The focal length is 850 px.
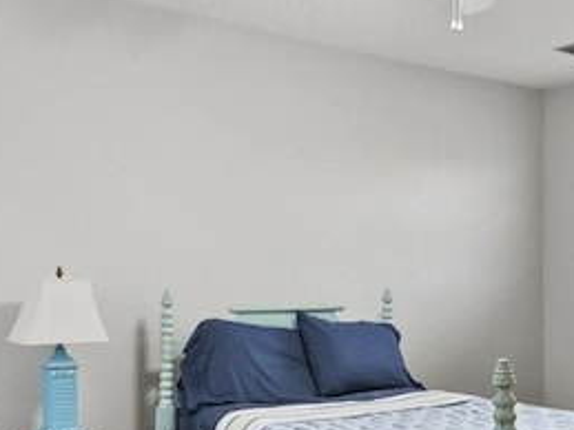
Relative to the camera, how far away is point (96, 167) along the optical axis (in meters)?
3.86

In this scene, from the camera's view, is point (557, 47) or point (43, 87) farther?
point (557, 47)

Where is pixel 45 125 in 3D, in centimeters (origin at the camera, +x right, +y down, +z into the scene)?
(-104, -38, 374)

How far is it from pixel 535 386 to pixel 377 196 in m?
1.80

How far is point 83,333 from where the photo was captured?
3.30 m

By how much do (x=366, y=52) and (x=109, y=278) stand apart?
1.98 meters

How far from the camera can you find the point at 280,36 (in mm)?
4513

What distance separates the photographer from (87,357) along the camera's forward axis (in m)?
3.75

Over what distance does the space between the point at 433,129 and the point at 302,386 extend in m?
2.03

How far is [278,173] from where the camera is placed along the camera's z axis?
444 cm

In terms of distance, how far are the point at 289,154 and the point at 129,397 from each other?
151cm

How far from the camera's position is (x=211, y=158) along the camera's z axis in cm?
422

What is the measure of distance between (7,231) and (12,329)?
16.1 inches

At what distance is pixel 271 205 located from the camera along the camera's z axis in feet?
14.4

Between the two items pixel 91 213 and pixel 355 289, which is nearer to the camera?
pixel 91 213

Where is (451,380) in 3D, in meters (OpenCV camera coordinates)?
(1.00, 1.00, 5.06)

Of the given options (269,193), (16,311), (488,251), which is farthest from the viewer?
(488,251)

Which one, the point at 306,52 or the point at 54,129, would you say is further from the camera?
the point at 306,52

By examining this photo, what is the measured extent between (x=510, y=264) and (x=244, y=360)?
7.95ft

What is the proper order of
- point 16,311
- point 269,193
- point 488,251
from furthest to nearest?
point 488,251 > point 269,193 > point 16,311

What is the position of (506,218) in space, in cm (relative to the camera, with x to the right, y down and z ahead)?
(142, 3, 547)

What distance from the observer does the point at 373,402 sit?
3.66 metres

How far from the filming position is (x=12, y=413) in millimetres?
3524
